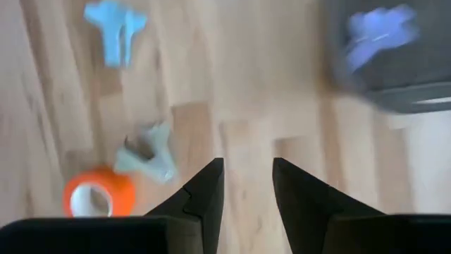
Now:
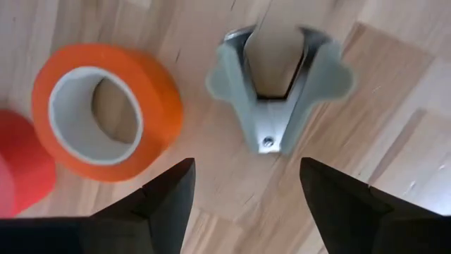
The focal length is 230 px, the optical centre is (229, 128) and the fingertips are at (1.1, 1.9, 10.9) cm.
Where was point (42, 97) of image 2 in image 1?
[67, 202]
